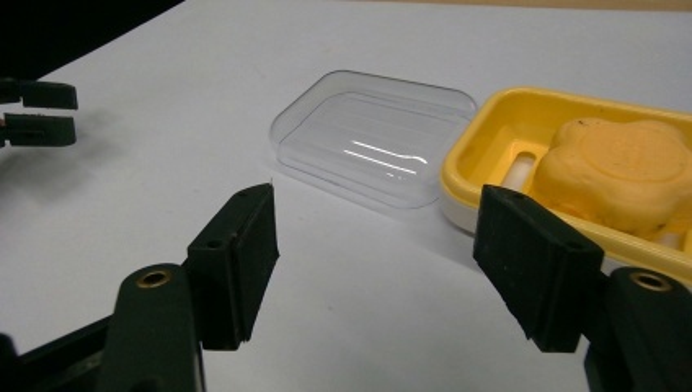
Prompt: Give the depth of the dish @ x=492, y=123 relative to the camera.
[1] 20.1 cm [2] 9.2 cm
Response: 1

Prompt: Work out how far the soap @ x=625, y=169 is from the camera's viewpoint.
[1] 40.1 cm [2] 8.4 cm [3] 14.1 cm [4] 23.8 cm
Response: 3

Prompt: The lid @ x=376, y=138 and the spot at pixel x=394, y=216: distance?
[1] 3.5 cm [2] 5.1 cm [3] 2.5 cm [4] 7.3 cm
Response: 4

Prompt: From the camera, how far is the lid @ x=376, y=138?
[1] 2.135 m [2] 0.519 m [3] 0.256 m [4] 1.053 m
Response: 3

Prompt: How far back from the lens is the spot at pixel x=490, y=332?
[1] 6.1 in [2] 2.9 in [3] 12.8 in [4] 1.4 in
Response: 1

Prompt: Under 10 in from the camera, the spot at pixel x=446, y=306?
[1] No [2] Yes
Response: 2

